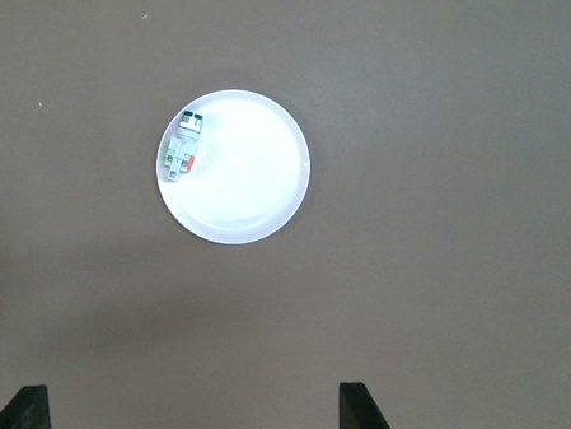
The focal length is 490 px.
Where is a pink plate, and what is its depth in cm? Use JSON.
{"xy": [249, 181], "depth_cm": 60.8}
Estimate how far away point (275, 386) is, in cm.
63.2
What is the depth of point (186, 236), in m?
0.617
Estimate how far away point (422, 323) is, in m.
0.621
